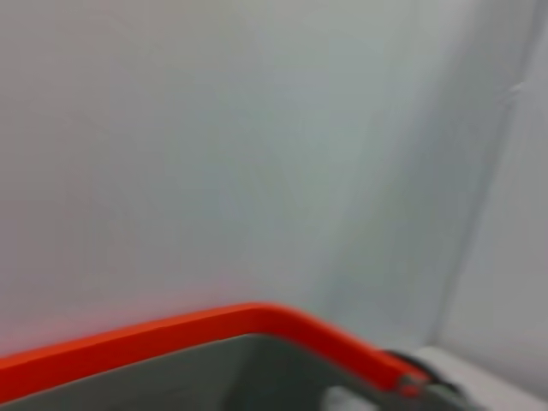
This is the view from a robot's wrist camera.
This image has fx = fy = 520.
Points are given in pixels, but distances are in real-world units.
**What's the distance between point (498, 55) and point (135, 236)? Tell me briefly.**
About 60.4 centimetres.

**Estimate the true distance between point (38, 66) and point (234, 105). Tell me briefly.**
~14.2 centimetres

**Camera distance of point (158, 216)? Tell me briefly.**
It's 34.7 centimetres away.

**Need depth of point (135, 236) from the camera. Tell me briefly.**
Depth: 33.7 centimetres.

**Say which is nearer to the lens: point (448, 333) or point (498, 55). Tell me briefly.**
Should be point (498, 55).

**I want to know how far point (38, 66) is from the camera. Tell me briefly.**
25.5 centimetres, roughly.

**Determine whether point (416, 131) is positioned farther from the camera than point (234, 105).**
yes

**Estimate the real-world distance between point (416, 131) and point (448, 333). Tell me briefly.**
They're about 42.9 centimetres apart.

